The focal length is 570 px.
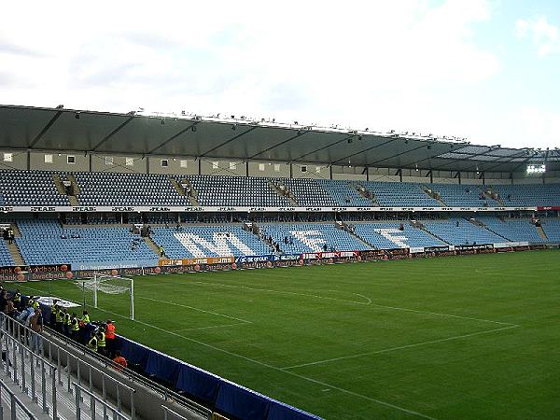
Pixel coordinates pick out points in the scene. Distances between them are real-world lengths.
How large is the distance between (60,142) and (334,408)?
45691 millimetres

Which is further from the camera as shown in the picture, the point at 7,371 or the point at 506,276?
the point at 506,276

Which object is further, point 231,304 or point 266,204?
point 266,204

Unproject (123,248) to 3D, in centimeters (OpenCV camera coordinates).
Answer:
(-1411, 349, 5106)

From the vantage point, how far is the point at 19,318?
18.3m

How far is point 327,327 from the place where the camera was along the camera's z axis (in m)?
22.6

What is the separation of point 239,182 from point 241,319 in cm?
4075

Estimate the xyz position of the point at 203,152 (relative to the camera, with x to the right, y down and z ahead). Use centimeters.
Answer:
(-817, -616, 6078)

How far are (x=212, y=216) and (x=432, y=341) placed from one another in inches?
1756

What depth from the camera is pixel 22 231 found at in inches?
1962

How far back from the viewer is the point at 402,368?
16125 millimetres

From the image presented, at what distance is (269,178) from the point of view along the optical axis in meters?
68.1

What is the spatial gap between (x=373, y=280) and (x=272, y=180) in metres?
30.5

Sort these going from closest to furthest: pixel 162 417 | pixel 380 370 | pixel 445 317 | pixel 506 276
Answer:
pixel 162 417 → pixel 380 370 → pixel 445 317 → pixel 506 276

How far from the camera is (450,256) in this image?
6581 cm

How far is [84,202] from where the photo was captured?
5288 centimetres

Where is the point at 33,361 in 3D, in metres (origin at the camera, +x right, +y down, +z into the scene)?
(-5.04, 3.09, 11.55)

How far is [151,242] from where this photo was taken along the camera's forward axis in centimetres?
5416

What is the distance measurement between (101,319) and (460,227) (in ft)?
199

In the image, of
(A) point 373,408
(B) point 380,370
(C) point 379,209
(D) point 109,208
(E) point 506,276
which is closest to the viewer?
(A) point 373,408

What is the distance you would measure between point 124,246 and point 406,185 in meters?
42.1

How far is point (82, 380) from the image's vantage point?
1384cm
